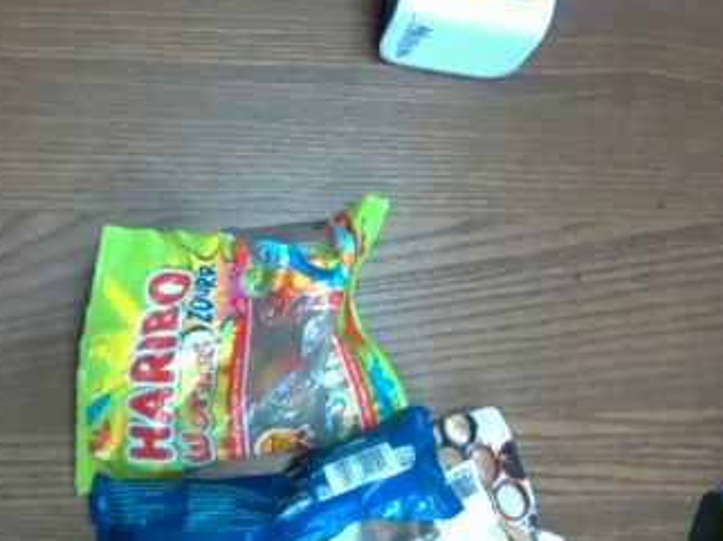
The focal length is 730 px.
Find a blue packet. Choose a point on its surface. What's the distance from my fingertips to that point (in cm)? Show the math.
Where the fingertips would meet: pixel (284, 531), depth ≈ 9.5 cm
Blue packet: pixel (187, 530), depth ≈ 36.0 cm
Forward = object depth - fingertip depth = 36.0 - 9.5 = 26.5 cm
Right of the fingertips ≈ -5.1 cm
Down from the fingertips ≈ 9.4 cm
Total distance = √(forward² + right² + down²) = √(26.5² + (-5.1)² + 9.4²) = 28.6 cm
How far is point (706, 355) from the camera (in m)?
0.461
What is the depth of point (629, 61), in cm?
48.0
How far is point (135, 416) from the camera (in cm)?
37.7
